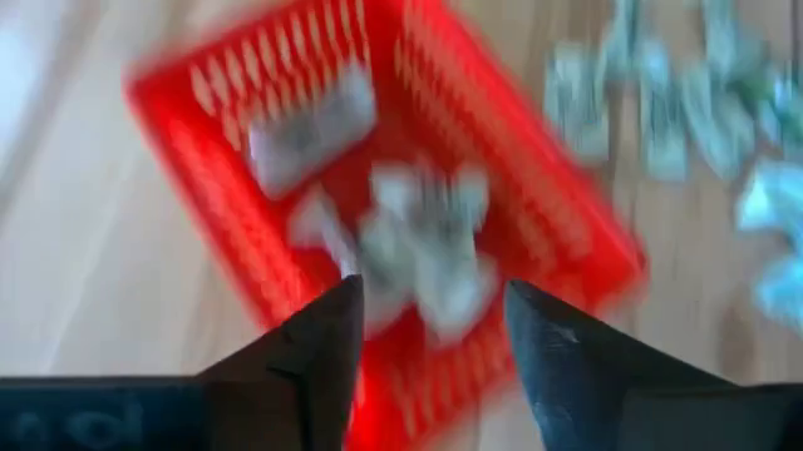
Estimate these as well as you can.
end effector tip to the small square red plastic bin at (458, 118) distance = 9 cm.
